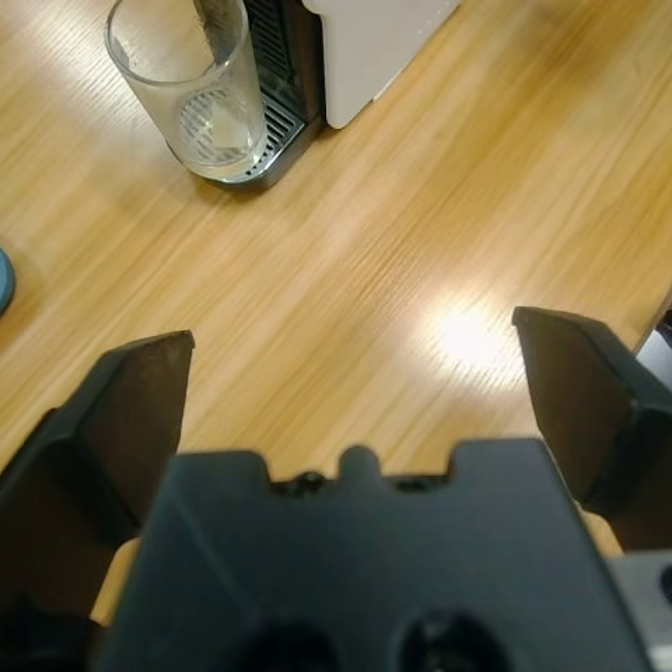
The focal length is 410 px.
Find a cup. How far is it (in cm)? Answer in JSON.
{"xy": [184, 52], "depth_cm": 26.1}
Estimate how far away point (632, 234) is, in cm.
31.6
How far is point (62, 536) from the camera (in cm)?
7.3
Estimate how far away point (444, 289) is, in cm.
30.4
